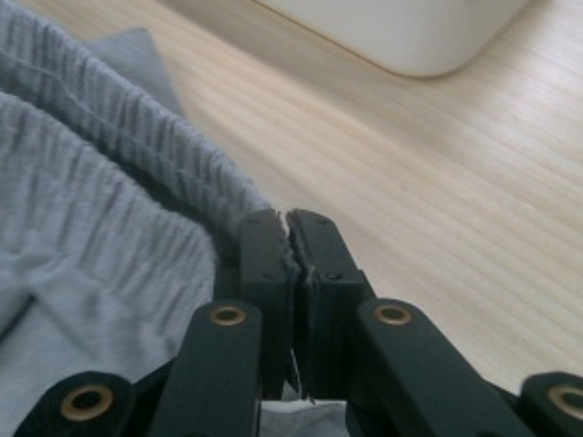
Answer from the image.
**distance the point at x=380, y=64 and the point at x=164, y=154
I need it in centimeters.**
12.9 cm

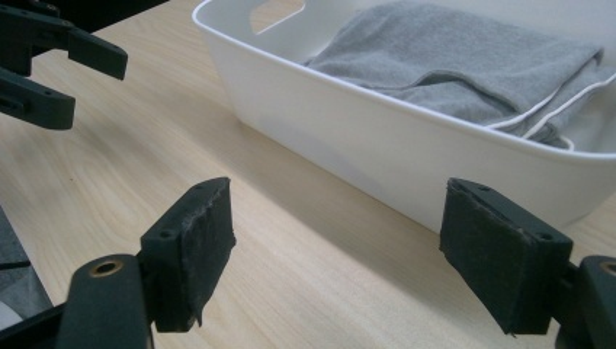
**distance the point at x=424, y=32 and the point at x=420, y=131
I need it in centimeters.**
17.4 cm

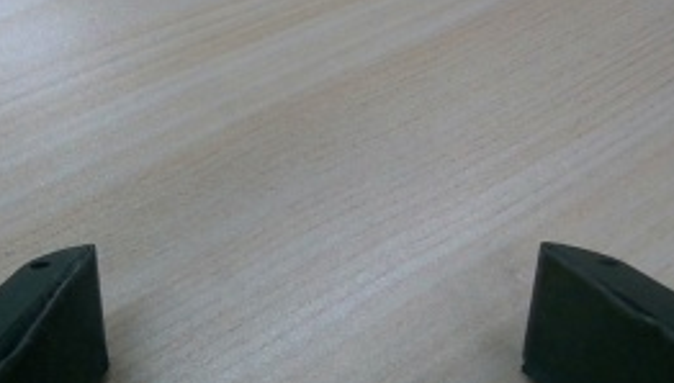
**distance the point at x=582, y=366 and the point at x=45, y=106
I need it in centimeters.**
12.4 cm

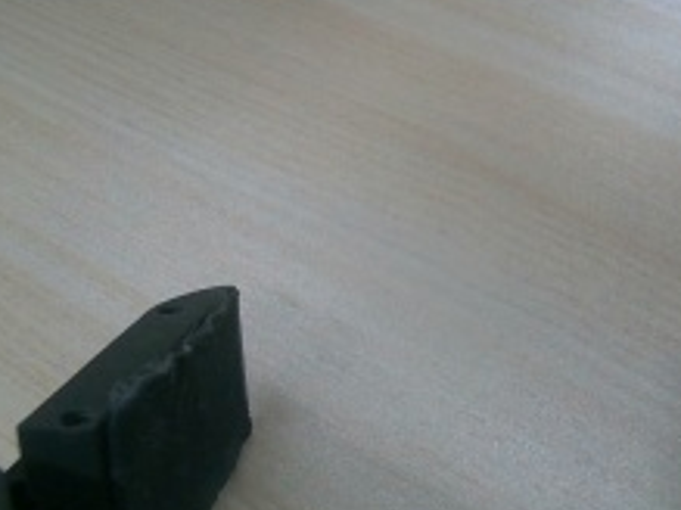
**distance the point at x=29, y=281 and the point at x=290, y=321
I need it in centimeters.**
4.7 cm

